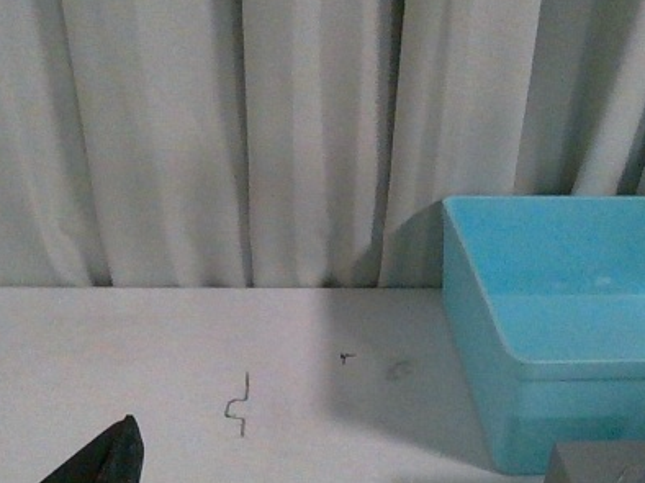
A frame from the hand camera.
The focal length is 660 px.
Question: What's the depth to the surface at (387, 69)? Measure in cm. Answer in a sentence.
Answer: Along the camera's viewing axis, the surface at (387, 69) is 52.7 centimeters out.

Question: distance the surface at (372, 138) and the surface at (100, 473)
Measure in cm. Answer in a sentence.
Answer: The surface at (372, 138) and the surface at (100, 473) sit about 49.0 centimeters from each other.

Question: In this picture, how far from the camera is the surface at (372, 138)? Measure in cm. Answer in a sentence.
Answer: The surface at (372, 138) appears at a camera distance of 55.4 centimeters.

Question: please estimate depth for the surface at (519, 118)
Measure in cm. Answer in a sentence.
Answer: The surface at (519, 118) is at a depth of 54.7 centimeters.

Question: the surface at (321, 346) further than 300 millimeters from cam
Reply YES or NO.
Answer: YES.

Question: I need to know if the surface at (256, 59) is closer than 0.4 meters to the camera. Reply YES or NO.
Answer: NO.

